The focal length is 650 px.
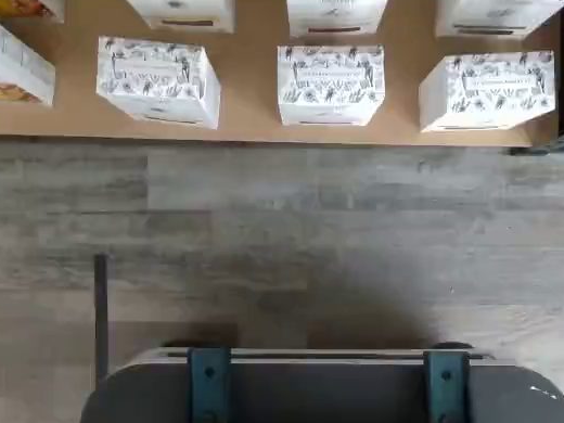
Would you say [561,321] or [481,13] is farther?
[561,321]

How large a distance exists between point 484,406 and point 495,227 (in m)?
0.37

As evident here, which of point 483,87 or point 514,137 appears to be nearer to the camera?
point 483,87

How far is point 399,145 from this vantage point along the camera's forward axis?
98.2 centimetres

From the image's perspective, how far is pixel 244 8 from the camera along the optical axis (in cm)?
90.8

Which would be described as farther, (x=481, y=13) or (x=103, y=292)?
(x=103, y=292)

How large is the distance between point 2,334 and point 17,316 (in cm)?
3.7

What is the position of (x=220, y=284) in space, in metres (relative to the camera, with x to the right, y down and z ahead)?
(-0.093, 0.111, 0.988)

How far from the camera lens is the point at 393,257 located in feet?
3.22

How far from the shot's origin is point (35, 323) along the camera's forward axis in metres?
1.00

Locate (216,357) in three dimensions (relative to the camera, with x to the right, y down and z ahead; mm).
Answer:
(-64, 143, 636)

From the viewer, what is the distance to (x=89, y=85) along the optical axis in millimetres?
917

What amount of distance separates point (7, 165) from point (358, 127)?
0.53 metres

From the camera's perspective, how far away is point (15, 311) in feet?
3.27

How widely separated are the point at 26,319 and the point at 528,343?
75.7 cm

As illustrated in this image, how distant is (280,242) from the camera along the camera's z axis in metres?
0.99

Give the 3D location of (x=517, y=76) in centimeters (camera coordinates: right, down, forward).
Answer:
(26.0, -14.9, 73.1)

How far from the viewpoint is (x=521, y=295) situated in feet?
3.20

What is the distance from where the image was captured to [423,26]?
892 mm

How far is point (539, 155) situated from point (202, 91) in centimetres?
52.7

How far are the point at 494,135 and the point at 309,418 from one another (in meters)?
0.48
